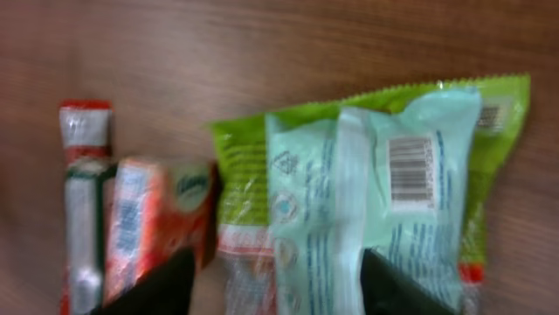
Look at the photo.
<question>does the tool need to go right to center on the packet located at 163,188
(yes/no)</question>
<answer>No</answer>
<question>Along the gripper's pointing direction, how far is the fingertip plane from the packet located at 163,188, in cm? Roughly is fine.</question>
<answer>Roughly 4 cm ahead of the tips.</answer>
